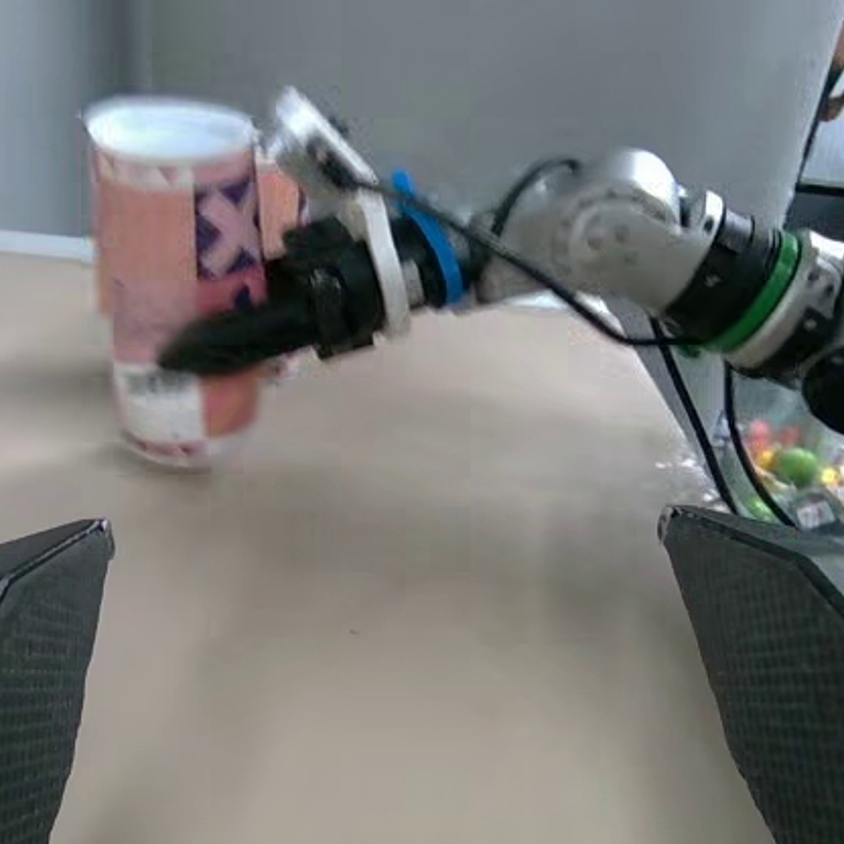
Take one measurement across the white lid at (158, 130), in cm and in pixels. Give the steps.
Real size ~ 6.9 cm
Edges: (90, 130), (254, 130)
Size in the image = 254 - 90 = 164 px
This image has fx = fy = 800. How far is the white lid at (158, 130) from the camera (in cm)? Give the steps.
Distance from the camera = focal length * real size / size in the image = 800 * 6.9 / 164 = 33.7 cm
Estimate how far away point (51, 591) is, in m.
0.083
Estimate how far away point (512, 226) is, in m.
0.380
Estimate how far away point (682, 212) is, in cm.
36.2
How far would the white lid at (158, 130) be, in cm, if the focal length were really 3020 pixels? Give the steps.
Distance from the camera = focal length * real size / size in the image = 3020 * 6.9 / 164 = 127.1 cm
